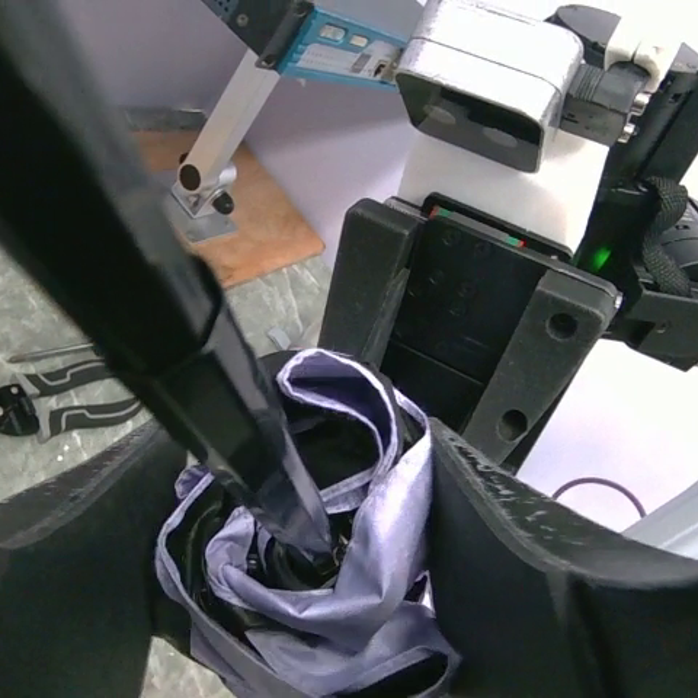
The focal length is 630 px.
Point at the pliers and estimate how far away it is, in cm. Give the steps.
Position in the image: (6, 413)
Endpoints: (21, 374), (32, 434)
Size in pixels = √((32 - 21)² + (434 - 374)²) = 61 px
Real size ≈ 4.6 cm
Depth = focal length · real size / size in pixels = 630 · 4.6 / 61 = 47.5 cm
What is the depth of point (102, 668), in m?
0.092
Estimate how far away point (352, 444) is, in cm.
12.9
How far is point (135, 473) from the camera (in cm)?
10.7
